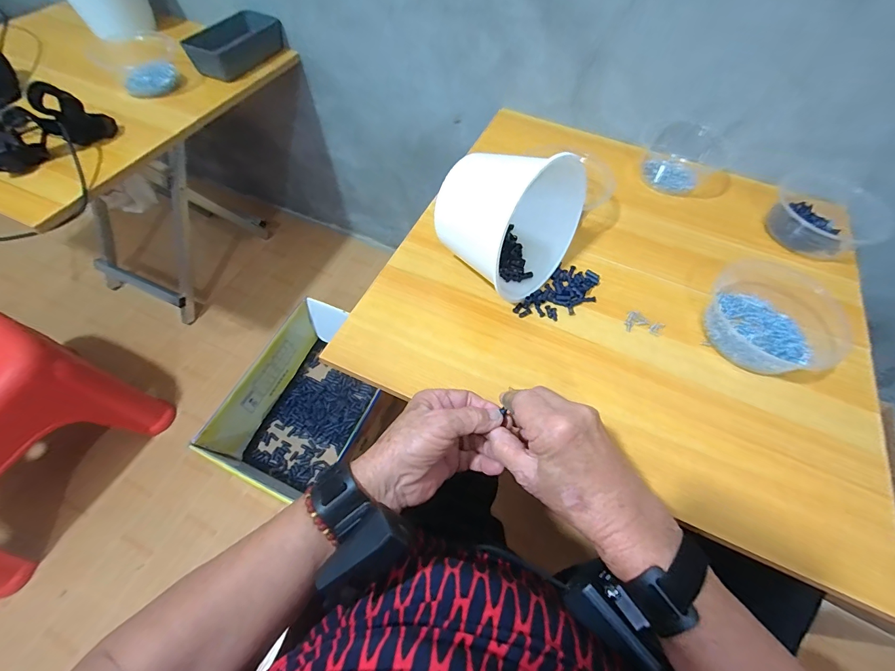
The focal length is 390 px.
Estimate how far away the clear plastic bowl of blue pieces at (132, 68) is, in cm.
69.6
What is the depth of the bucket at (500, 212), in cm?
47.9
